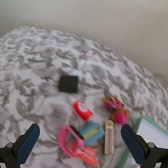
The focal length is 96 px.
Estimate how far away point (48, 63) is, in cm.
30.1
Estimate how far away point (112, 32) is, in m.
0.349
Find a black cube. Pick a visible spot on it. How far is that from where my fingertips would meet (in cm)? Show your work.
Where the fingertips would meet: pixel (79, 122), depth ≈ 13.1 cm
Black cube: pixel (68, 83), depth ≈ 23.6 cm
Ahead = object depth − fingertip depth = 23.6 − 13.1 = 10.5 cm
Right of the fingertips ≈ -2.7 cm
Down from the fingertips ≈ -6.8 cm
Straight-line distance = √(ahead² + right² + down²) = √(10.5² + (-2.7)² + (-6.8)²) = 12.8 cm
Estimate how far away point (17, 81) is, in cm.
25.1
